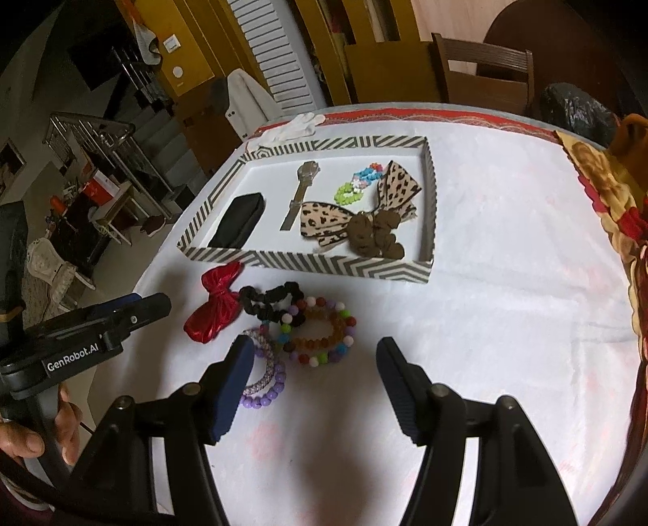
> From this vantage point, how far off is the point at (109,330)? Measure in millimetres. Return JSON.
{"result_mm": 93}
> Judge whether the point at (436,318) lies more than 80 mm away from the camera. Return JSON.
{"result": true}
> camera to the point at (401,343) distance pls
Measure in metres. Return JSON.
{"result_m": 0.198}
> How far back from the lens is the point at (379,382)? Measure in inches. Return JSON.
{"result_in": 7.3}
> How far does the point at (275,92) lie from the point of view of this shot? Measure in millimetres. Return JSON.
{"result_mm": 916}
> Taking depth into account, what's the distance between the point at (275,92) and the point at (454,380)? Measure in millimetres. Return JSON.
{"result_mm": 1240}
